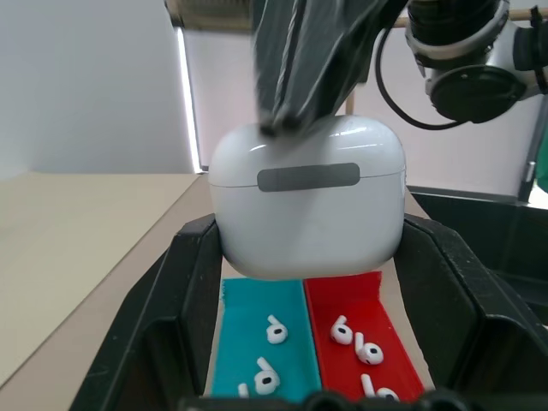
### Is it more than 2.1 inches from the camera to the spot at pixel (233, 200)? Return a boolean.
true

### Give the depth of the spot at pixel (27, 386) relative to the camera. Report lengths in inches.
9.3 inches

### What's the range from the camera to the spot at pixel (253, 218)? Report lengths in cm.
8.6 centimeters

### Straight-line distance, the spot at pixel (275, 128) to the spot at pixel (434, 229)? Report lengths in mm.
47 millimeters

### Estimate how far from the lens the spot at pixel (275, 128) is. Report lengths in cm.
7.3 centimeters

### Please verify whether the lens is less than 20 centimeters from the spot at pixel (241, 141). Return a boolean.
true

